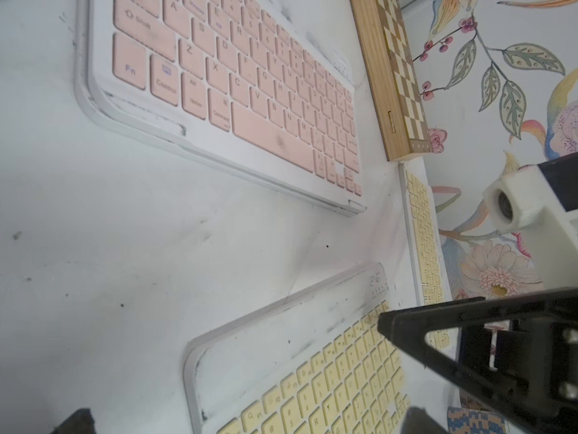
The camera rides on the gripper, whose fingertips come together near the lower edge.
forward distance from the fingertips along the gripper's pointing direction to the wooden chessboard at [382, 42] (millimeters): 376
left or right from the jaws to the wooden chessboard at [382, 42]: right
